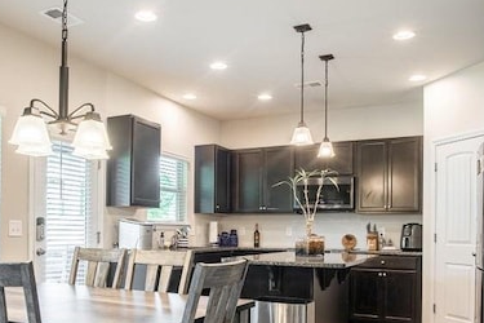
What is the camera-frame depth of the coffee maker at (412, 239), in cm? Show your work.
Edges: (411, 222), (411, 251)
Actual span across the view ≈ 34.1 cm
Apparent span = 251 - 222 = 29 px
Focal length ≈ 480 px
Distance = focal length · actual span / apparent span = 480 · 34.1 / 29 = 564.4 cm
